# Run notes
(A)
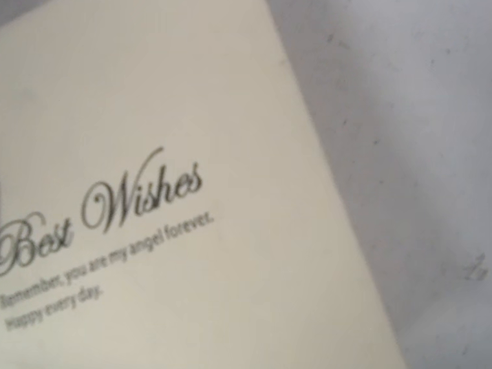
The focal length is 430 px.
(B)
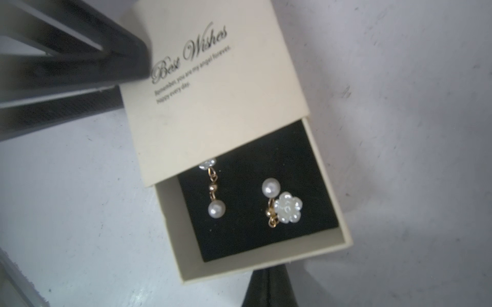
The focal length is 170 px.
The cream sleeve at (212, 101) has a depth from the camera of 7.6 cm.
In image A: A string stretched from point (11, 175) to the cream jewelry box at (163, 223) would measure 3.1 cm.
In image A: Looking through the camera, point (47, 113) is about 7.6 cm away.
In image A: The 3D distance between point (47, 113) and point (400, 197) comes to 7.7 cm.
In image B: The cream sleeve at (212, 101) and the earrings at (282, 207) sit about 5.7 cm from each other.
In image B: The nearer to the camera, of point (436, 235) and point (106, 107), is point (436, 235).
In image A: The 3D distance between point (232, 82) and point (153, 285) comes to 3.6 cm.
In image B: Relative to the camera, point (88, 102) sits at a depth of 9.4 cm.
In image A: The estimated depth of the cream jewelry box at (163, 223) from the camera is 7.4 cm.
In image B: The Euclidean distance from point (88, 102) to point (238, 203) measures 9.7 cm.
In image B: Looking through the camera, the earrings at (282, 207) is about 8.4 cm away.
